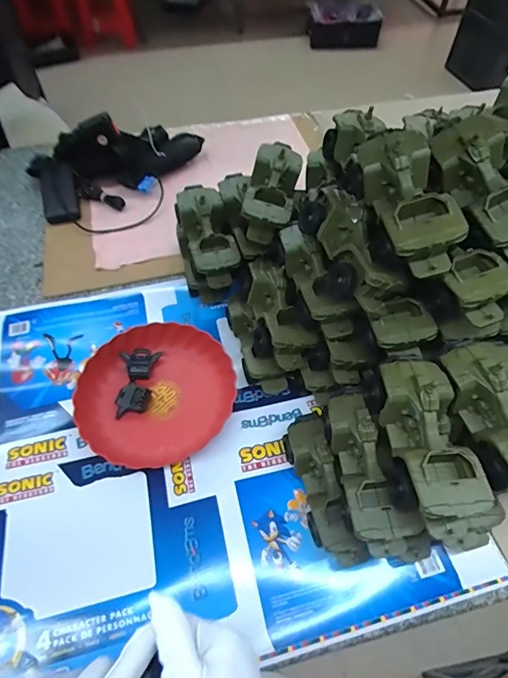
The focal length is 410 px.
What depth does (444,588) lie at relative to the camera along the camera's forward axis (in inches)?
20.58

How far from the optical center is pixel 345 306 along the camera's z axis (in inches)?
21.14

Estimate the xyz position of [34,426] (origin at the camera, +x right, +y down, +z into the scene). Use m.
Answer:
(-0.342, 0.136, 0.639)

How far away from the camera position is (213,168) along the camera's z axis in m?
1.03

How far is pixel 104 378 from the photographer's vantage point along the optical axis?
658 millimetres

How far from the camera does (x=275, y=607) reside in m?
0.51

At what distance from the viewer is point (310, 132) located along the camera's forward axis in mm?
1135

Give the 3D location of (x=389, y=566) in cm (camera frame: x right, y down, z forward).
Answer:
(17.8, 29.8, 53.7)

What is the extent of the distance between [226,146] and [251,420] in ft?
2.45

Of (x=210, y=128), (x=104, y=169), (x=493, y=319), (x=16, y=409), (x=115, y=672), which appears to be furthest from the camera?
(x=210, y=128)

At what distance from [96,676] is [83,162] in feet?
3.07

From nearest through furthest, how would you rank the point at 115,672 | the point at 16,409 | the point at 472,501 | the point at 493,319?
the point at 115,672, the point at 472,501, the point at 493,319, the point at 16,409

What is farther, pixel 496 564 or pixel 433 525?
pixel 496 564

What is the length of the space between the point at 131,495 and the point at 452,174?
0.61m

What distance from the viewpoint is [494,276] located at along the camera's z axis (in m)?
0.47

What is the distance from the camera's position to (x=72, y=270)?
2.533ft

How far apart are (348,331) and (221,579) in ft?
1.21

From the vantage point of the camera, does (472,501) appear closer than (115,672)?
No

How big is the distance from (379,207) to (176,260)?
444mm

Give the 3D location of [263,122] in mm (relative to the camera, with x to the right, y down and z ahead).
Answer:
(25, -595, 1125)

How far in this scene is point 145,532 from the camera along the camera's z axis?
0.56 meters

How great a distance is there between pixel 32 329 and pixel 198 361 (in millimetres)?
306

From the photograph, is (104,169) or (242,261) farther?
(104,169)
